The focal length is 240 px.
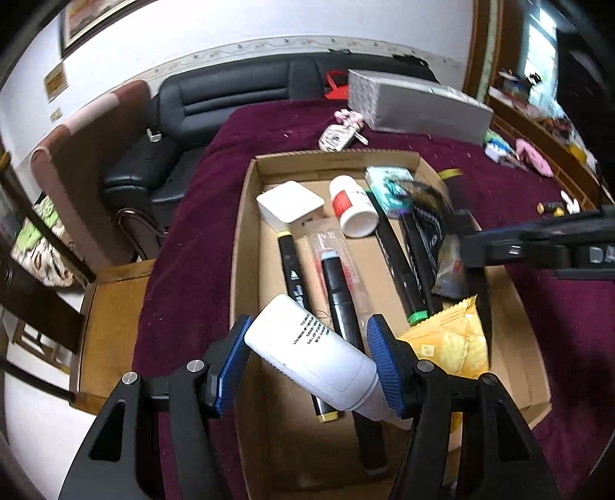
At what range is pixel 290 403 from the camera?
125 millimetres

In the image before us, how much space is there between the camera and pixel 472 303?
0.12 meters

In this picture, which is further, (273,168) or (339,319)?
(273,168)

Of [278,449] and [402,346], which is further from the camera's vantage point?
[278,449]

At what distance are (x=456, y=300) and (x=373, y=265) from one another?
0.07 metres

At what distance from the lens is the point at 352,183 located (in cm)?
20.4

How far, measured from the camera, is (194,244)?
196 millimetres

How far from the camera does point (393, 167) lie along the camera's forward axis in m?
0.26

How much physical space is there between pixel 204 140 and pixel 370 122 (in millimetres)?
1082

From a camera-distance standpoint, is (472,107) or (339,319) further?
(472,107)

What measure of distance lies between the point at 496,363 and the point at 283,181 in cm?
27.9

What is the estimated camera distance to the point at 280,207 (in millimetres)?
197

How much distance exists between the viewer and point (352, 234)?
0.20 metres

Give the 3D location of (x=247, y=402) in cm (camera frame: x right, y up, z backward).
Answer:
(-3.2, -7.6, -10.7)

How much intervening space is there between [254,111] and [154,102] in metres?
1.11

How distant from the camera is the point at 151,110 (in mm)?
963

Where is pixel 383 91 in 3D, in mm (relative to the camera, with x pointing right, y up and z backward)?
(124, 279, -303)

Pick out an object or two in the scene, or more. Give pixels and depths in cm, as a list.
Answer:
- wooden chair (112, 319): 42.7 cm
- white cube charger (290, 208): 19.7 cm
- white plastic bottle (319, 365): 8.3 cm
- open cardboard box (334, 158): 24.4 cm
- red-labelled bottle (352, 210): 18.2 cm
- black sofa (238, 96): 102.6 cm
